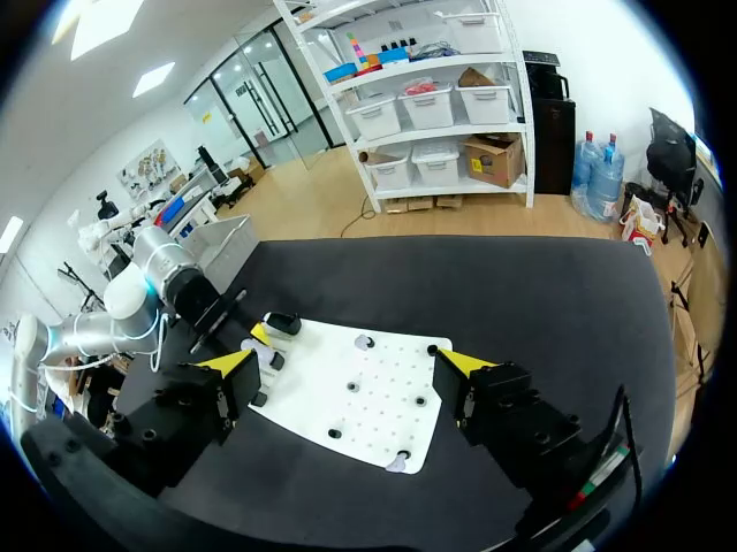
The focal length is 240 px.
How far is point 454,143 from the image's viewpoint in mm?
1368

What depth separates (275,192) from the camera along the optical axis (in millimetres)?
3023

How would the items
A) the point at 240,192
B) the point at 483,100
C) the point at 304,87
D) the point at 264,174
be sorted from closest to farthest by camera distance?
1. the point at 483,100
2. the point at 304,87
3. the point at 240,192
4. the point at 264,174

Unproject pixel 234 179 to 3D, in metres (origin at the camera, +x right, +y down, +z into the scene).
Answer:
(-1.959, -1.445, 3.457)

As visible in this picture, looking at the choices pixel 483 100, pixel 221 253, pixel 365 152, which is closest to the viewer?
pixel 221 253

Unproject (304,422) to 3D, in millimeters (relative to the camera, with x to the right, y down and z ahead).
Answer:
(-60, 187, 247)

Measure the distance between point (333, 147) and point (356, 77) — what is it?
2.523 m

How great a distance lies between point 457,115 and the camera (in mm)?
1196

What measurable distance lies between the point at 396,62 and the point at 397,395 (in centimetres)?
147.2

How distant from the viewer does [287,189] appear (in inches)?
115.17

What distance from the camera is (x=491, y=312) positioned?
26.3 cm

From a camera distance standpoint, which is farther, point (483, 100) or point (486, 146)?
point (486, 146)

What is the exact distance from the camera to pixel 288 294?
424 millimetres

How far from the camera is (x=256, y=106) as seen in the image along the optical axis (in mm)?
3137

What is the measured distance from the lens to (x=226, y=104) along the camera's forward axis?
310.7cm

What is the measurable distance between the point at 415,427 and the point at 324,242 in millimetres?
382

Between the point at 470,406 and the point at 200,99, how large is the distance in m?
5.188

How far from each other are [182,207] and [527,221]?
258.6cm

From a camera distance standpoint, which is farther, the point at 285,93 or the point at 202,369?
the point at 285,93

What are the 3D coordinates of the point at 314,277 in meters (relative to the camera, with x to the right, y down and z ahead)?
(-0.070, 0.017, 0.428)

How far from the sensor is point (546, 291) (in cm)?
24.3

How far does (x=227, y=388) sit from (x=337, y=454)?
219 mm

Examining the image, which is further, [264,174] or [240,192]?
[264,174]
